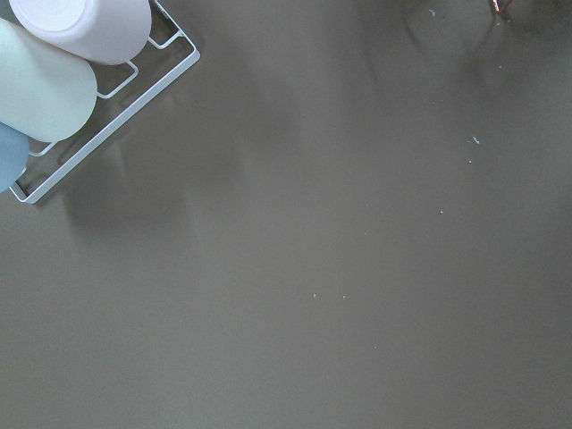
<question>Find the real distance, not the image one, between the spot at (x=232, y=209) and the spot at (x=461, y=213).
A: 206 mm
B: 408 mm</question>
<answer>A</answer>
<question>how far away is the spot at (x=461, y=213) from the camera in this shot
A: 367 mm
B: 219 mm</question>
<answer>A</answer>
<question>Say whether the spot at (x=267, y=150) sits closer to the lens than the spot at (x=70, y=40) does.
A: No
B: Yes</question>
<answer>A</answer>
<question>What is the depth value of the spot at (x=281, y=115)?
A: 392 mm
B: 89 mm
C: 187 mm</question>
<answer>A</answer>
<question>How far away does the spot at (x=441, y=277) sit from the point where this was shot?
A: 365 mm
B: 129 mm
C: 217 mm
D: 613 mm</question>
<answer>A</answer>
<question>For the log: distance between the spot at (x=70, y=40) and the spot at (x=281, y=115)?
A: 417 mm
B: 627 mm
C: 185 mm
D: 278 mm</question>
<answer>C</answer>
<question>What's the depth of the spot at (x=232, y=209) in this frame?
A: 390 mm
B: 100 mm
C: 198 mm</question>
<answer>A</answer>
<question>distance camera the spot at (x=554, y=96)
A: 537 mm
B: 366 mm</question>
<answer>B</answer>
